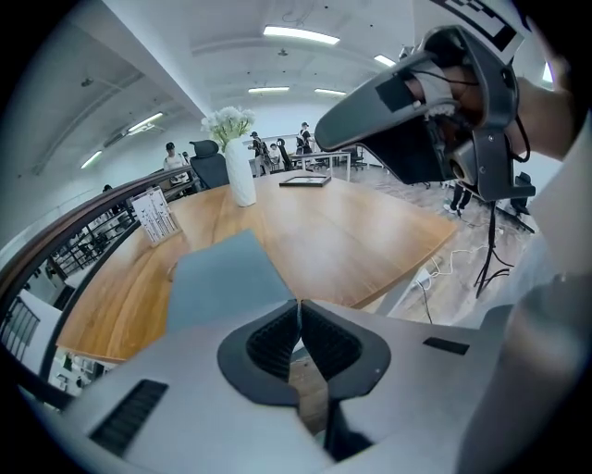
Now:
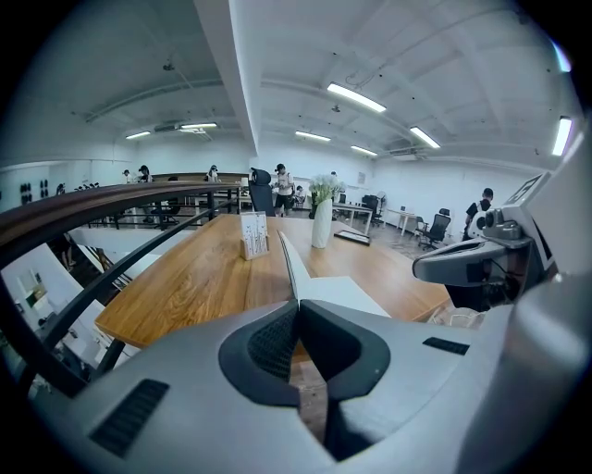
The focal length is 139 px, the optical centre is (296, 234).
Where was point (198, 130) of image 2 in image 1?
[146, 126]
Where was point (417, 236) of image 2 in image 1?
hidden
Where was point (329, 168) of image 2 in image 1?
[300, 120]
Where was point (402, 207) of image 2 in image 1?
hidden
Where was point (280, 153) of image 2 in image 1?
hidden
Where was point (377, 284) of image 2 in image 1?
[302, 239]
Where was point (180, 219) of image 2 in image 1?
hidden
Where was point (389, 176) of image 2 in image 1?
hidden
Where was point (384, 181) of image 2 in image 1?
hidden
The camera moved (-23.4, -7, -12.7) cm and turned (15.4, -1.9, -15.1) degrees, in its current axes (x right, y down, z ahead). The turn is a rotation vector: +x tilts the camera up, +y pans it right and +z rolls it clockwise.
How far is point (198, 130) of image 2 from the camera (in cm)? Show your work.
In image 1: (146, 126)
Lens distortion: too large to triangulate
Depth ≈ 348.7 cm
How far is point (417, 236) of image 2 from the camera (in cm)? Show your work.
In image 1: hidden, so can't triangulate
Depth ≈ 402.2 cm
